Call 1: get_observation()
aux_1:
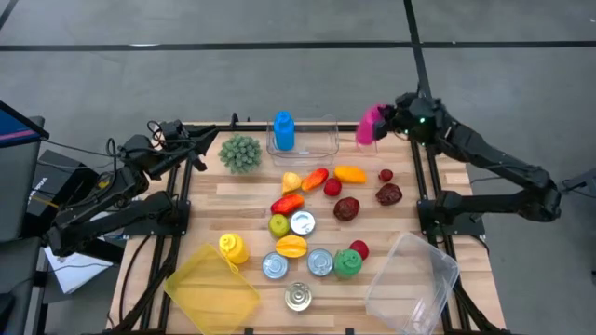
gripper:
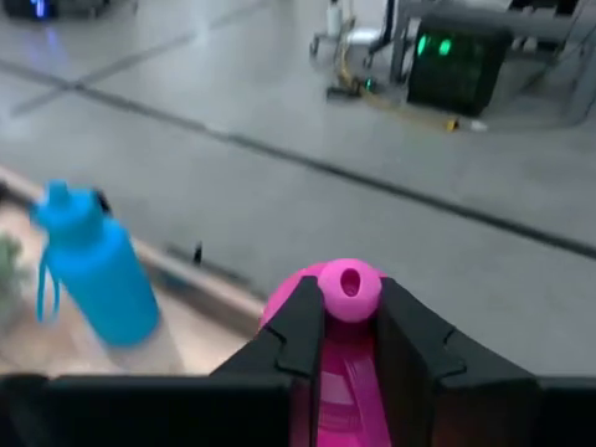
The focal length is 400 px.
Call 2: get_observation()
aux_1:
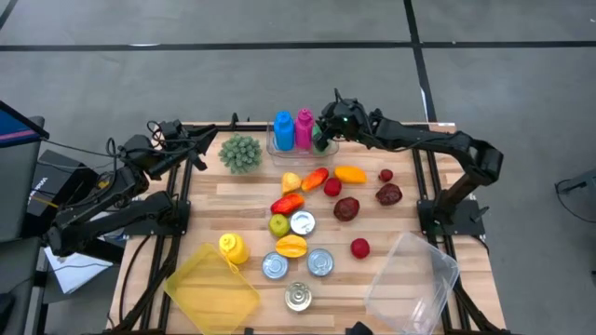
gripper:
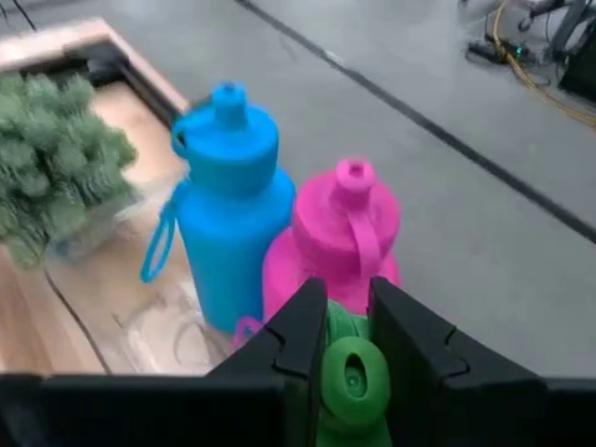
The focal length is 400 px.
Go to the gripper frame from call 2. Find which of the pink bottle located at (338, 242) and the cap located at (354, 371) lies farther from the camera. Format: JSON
{"result": "pink bottle"}
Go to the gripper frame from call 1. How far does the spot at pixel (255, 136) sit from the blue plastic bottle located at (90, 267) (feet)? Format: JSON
{"result_ft": 7.1}
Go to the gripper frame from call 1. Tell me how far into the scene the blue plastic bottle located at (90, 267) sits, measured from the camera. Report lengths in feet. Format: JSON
{"result_ft": 1.2}
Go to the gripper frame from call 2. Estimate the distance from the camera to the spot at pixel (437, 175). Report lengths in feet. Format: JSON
{"result_ft": 5.7}
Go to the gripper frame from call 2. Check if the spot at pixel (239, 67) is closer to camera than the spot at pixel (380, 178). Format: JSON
{"result": false}
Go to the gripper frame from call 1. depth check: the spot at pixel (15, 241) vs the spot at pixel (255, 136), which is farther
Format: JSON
{"result": "spot at pixel (255, 136)"}
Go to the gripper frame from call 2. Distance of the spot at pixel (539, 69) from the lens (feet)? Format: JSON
{"result_ft": 7.8}
